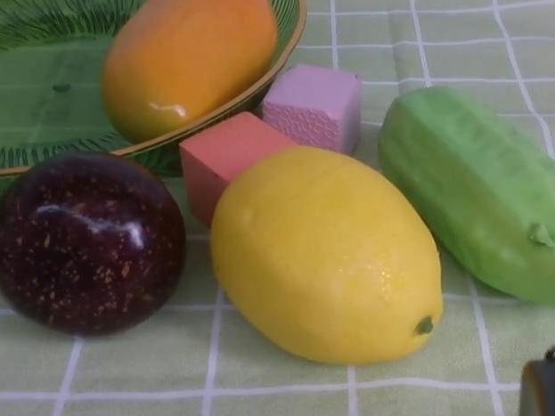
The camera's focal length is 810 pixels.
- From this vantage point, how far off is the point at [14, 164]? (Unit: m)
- 0.385 m
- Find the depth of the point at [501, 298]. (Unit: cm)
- 30.7 cm
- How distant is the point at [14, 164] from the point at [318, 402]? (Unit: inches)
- 7.7 in
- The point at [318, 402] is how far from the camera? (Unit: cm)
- 27.6 cm
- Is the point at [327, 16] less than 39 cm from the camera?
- no
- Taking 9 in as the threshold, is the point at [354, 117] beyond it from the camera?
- yes
